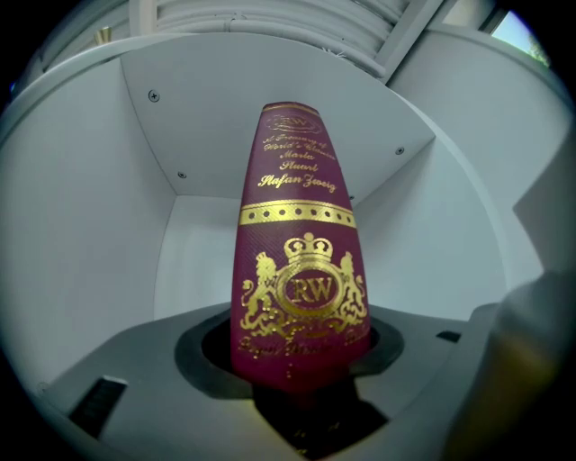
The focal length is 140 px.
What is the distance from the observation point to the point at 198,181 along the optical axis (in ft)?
0.62

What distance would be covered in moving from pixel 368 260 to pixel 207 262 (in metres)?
0.29

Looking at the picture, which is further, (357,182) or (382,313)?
(357,182)

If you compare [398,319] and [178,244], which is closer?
[398,319]

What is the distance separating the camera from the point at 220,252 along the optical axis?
0.20 metres

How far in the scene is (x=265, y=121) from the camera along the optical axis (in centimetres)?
9.7

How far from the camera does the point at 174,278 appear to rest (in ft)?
0.55

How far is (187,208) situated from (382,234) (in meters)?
0.36

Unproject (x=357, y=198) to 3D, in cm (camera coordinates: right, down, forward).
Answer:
(14.2, -6.6, 25.7)

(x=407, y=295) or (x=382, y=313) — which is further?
(x=407, y=295)

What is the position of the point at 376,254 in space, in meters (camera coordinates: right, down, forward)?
(0.168, 0.045, 0.230)

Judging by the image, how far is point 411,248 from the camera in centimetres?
16.5

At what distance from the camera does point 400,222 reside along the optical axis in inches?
7.33

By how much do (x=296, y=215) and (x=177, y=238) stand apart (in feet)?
0.74

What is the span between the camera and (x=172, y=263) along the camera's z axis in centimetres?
17.4

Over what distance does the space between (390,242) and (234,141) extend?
0.28 m

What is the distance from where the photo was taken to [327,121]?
0.12 metres
